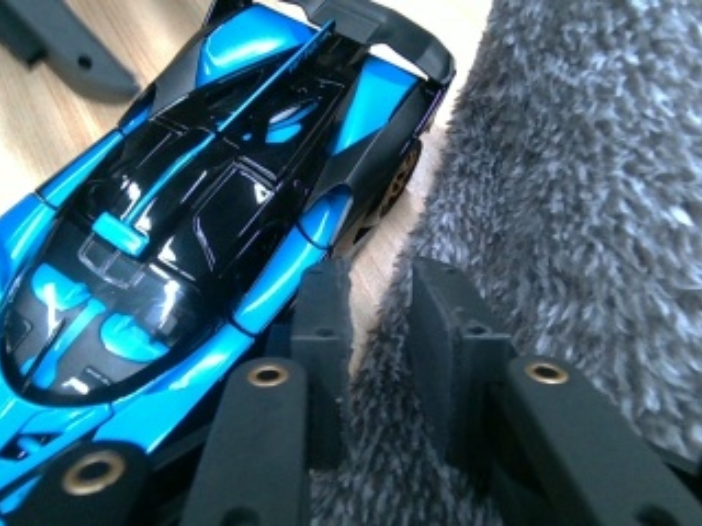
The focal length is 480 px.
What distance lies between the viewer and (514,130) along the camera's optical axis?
0.332ft

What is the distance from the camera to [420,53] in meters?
0.120

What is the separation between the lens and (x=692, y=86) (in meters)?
0.083

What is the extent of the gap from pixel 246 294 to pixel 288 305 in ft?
0.038

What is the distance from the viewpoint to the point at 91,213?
9.6 cm

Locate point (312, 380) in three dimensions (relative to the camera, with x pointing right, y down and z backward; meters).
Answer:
(-0.005, 0.017, -0.068)

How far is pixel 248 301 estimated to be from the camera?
3.62 inches

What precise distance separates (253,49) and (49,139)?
7.0cm

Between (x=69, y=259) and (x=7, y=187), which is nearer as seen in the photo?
(x=69, y=259)

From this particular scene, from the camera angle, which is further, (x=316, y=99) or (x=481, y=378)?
(x=316, y=99)

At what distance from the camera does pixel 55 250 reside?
0.306 feet

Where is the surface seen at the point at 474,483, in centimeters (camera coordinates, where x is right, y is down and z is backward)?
(1.9, 3.4, -7.4)

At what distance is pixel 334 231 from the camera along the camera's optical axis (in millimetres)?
102

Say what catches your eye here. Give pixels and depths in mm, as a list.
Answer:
- grey fuzzy cloth (606, 220): 82 mm

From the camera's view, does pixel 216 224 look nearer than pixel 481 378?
No

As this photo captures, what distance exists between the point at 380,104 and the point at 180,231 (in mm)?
55

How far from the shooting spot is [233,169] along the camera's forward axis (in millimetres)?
101

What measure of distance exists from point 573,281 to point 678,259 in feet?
0.051
